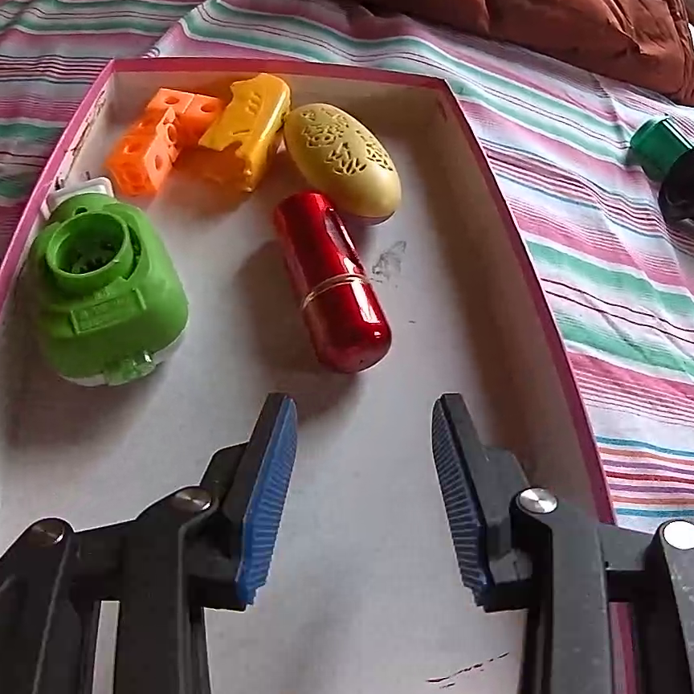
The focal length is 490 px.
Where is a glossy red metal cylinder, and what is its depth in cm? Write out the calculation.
Position in the image: (349, 331)
Edges: (297, 294), (363, 268)
Size in the image = √((363 − 297)² + (294 − 268)²) = 71 px
Real size ≈ 2.4 cm
Depth = focal length × real size / size in the image = 490 × 2.4 / 71 = 16.6 cm
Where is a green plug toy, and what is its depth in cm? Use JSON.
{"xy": [108, 295], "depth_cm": 12.9}
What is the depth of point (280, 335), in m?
0.17
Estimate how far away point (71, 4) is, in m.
0.33
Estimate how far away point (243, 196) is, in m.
0.21
